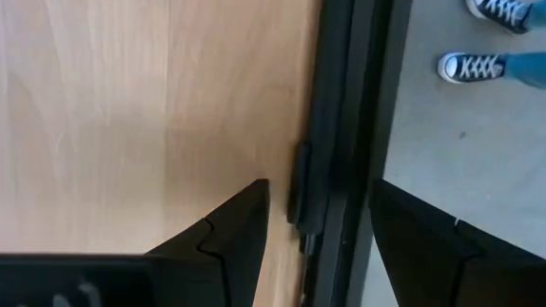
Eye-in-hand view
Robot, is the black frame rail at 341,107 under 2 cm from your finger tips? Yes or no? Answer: No
